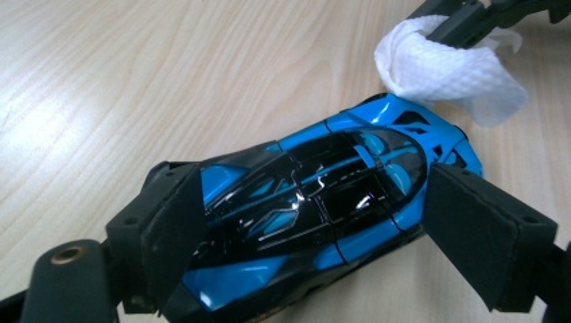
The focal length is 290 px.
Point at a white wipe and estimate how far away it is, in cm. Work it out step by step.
Position in the image: (431, 72)
Opposite edges: (376, 51), (515, 82)
Size in pixels = √((515 - 376)² + (82 - 51)²) = 142 px
True size ≈ 6.7 cm
Distance = focal length · true size / size in pixels = 290 · 6.7 / 142 = 13.7 cm
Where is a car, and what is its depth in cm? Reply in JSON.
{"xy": [314, 197], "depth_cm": 10.8}
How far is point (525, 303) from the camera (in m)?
0.064
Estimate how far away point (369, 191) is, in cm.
11.1
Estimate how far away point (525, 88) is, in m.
0.182
